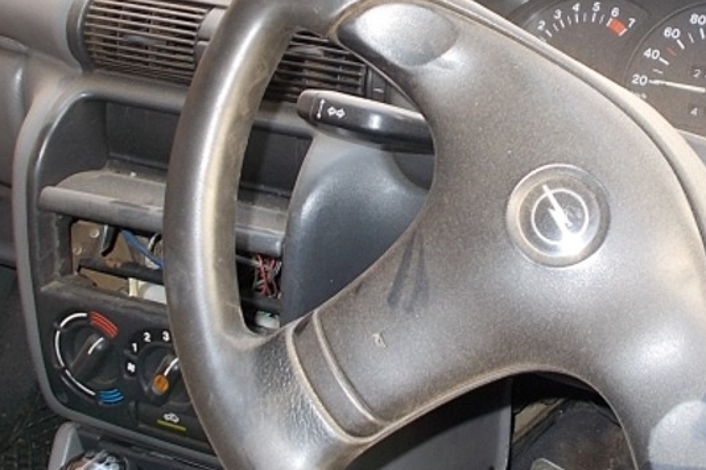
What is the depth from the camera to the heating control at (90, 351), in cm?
90.0
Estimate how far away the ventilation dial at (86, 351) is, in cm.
90.0
